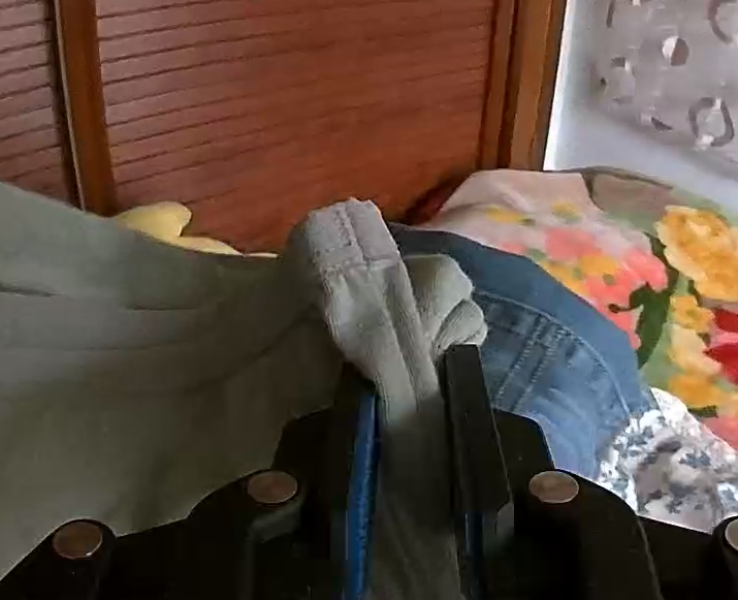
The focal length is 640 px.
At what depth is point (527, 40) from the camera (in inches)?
44.43

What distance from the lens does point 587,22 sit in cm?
194.4

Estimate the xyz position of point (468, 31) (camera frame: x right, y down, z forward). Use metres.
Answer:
(0.159, -0.432, 1.008)

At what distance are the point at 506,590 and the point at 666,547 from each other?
0.02 m

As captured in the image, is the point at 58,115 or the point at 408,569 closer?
the point at 408,569

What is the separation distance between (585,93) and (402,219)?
4.174ft

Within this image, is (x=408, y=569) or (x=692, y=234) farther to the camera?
(x=692, y=234)

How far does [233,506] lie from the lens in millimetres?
83

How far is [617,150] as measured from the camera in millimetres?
2027

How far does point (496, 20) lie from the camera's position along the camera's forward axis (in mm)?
1041

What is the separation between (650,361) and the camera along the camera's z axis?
2.519 feet

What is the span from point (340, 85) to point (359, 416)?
85.5 centimetres

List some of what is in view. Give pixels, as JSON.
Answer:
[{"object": "blue jeans", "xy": [550, 350]}]

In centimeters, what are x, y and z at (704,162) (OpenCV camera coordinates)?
(100.9, -39.6, 179.6)

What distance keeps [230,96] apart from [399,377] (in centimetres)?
74.4

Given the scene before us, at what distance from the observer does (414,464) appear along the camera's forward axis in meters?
0.11

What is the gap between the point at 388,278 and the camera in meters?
0.12

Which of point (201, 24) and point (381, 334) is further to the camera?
point (201, 24)
